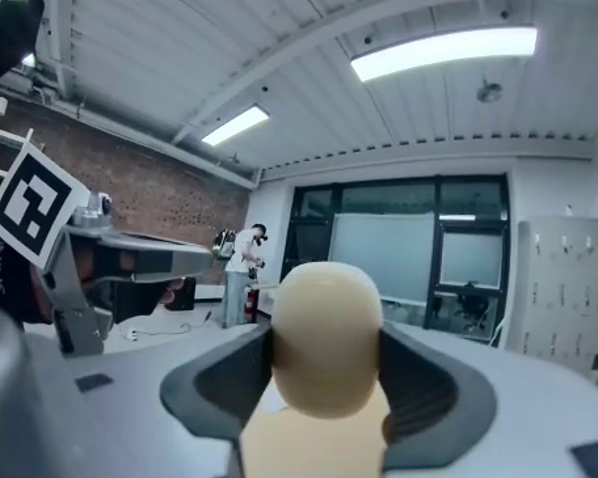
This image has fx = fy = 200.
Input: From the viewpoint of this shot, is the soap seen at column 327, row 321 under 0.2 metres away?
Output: Yes
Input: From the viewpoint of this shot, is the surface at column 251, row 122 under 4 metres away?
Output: Yes
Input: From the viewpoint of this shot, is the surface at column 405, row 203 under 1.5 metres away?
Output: No
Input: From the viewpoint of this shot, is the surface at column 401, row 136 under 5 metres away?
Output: Yes
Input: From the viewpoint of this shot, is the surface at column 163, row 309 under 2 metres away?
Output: No
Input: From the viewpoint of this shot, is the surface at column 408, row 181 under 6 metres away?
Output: Yes
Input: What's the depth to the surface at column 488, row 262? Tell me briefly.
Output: Close to 1.74 metres.
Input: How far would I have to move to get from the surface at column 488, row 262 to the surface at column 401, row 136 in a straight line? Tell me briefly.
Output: approx 1.90 metres
